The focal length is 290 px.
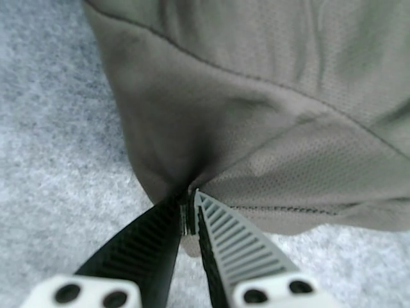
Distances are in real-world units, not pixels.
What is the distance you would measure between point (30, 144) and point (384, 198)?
15.0 cm

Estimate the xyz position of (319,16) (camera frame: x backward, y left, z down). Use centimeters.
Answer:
(-10.4, -4.3, -4.8)

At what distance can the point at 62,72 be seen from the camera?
11.0cm

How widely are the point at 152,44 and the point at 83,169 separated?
0.199 feet

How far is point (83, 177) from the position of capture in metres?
0.128

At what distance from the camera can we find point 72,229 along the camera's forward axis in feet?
0.458

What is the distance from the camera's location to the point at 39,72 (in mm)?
110

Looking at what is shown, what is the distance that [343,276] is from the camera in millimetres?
149

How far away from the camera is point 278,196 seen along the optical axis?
12.3 centimetres

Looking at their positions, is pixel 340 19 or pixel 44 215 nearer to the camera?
pixel 340 19

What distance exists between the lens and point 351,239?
13.9 centimetres

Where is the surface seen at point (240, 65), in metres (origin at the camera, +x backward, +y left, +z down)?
(-0.108, -0.015, -0.032)

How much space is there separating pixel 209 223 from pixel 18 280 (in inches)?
4.72

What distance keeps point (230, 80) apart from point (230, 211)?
0.160 feet

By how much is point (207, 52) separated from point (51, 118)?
6.7 cm

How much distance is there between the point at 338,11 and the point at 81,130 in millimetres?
107

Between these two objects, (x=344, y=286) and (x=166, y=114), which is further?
(x=344, y=286)

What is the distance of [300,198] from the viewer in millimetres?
123

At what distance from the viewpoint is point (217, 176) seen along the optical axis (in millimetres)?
124

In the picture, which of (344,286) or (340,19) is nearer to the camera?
(340,19)

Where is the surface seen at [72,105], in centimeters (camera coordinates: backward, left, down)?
(-11.5, 5.0, -1.8)
